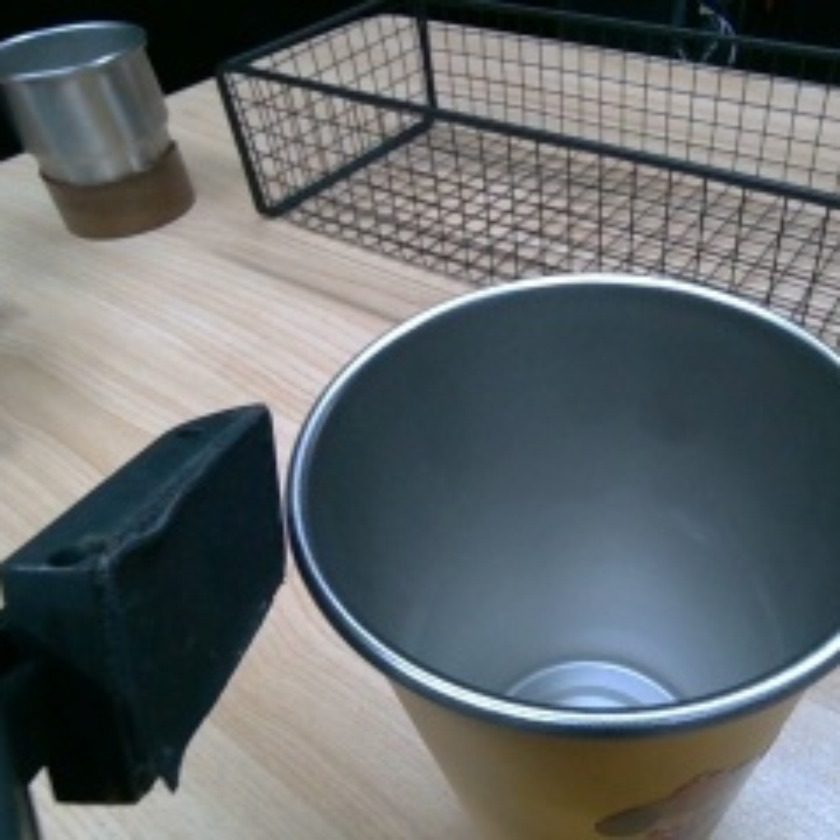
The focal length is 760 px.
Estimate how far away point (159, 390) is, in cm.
30.1
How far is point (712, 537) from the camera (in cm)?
13.8
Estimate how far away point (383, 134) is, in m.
0.47
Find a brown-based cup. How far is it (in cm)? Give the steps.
Position in the image: (92, 110)
Opposite edges: (31, 149), (164, 107)
Apparent size = sqrt((164 - 31)**2 + (149 - 107)**2) = 139 px
Real size ~ 6.5 cm
Depth = focal length * real size / apparent size = 760 * 6.5 / 139 = 35.5 cm
